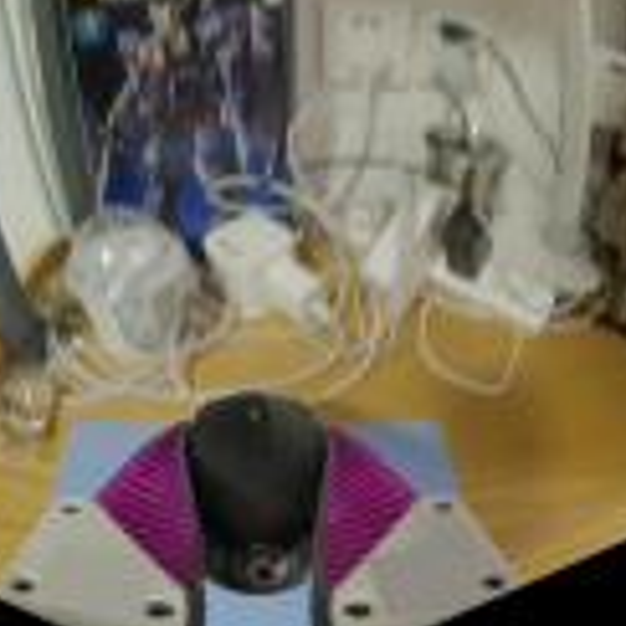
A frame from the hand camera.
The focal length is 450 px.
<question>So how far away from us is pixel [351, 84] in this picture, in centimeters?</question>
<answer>Maybe 40.0 centimeters.</answer>
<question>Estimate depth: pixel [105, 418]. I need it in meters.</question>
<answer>Depth: 0.305 meters.</answer>
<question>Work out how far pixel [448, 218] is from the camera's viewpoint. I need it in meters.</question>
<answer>Depth: 0.346 meters.</answer>
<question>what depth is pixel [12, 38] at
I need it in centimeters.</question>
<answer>30.7 centimeters or so.</answer>
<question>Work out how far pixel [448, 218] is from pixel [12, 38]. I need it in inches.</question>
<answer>Looks like 17.7 inches.</answer>
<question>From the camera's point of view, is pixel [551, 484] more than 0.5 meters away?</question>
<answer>No.</answer>
